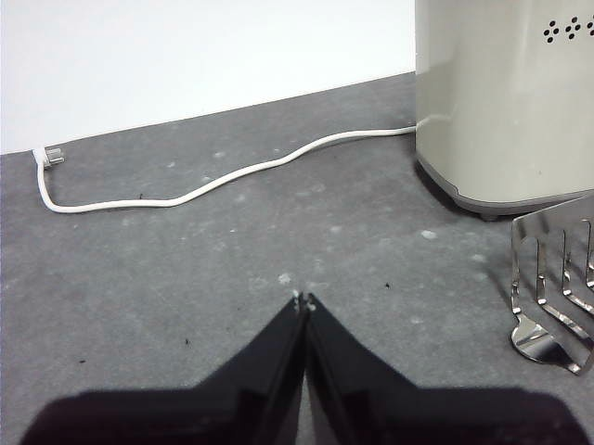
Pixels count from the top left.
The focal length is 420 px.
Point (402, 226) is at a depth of 365 mm.
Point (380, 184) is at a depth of 432 mm.
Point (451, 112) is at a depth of 326 mm.
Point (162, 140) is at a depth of 651 mm.
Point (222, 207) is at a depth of 446 mm.
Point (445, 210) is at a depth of 375 mm.
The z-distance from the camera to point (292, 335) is 102 mm.
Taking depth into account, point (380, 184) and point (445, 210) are 79 mm apart.
